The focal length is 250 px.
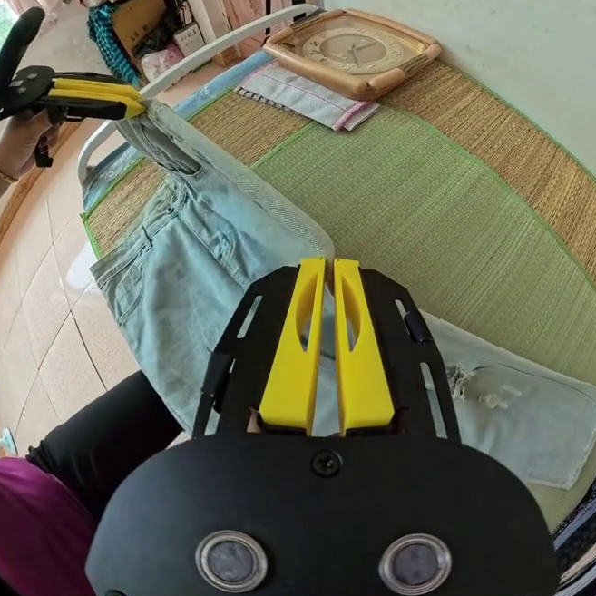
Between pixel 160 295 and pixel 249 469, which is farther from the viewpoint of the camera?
pixel 160 295

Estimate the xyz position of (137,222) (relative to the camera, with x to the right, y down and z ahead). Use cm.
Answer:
(-35.3, -15.1, 48.2)

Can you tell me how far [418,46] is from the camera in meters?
0.389

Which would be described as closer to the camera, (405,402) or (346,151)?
(405,402)

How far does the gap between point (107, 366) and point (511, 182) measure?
1.670 metres

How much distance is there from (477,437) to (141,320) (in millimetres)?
611

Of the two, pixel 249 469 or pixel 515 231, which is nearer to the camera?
pixel 249 469

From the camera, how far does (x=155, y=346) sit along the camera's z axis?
1.366 ft

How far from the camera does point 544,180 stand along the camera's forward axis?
355 mm

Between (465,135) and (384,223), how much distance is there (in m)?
0.307

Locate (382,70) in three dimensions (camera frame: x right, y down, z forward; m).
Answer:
(0.179, -0.514, 0.409)

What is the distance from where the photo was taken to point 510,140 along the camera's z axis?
379mm

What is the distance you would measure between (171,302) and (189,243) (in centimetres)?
10.9

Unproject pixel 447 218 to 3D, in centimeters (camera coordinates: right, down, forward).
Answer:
(26.8, -14.0, 39.2)

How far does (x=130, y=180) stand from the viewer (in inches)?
20.29

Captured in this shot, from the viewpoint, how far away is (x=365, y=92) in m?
0.403

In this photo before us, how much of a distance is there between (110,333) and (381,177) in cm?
135.7

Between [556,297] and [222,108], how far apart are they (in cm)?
86.7

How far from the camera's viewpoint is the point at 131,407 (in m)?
0.410

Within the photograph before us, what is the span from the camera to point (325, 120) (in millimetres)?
444

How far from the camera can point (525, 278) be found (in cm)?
35.1
